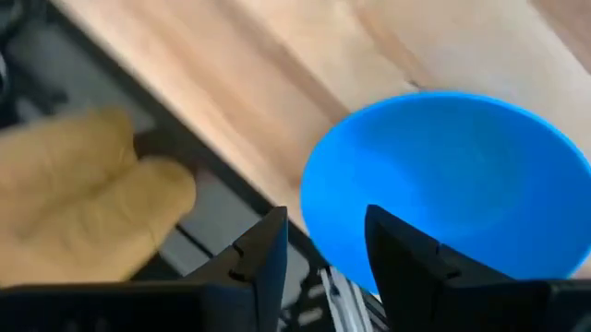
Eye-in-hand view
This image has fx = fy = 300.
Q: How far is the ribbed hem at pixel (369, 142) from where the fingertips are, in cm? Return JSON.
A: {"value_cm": null}
